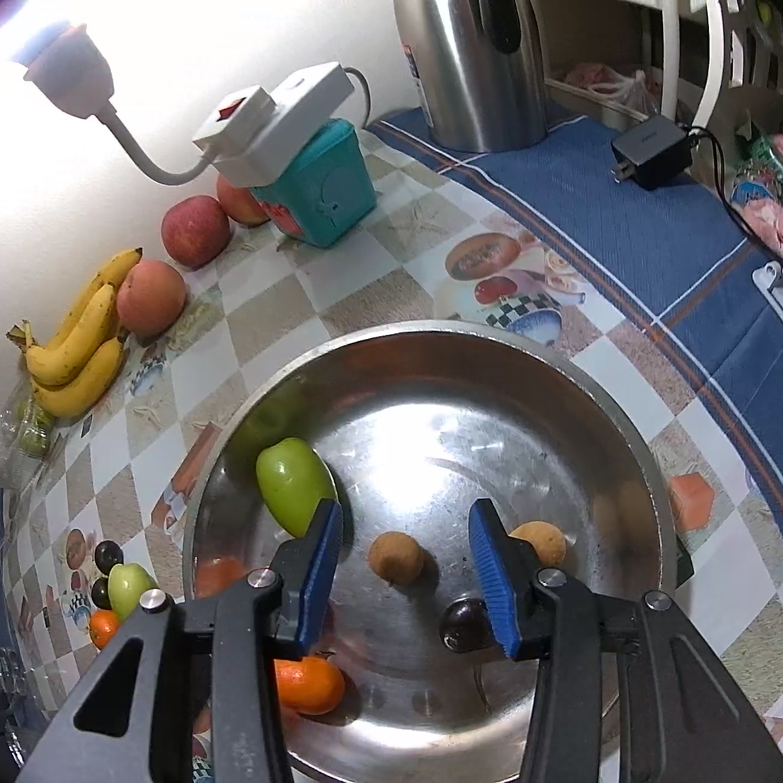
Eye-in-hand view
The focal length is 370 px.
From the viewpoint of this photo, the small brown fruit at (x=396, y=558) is 15cm away.
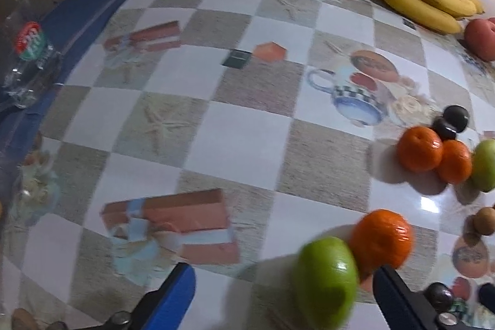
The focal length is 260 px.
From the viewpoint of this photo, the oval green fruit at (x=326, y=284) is 12cm away.
